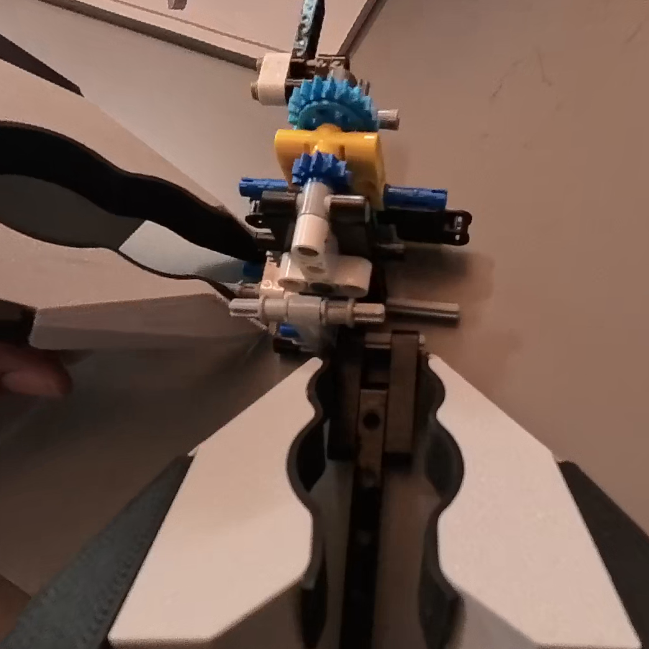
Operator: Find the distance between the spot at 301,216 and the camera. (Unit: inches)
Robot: 4.7 inches.
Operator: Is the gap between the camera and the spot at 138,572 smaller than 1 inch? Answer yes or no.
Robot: No.
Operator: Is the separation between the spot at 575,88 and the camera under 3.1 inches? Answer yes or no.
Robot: No.
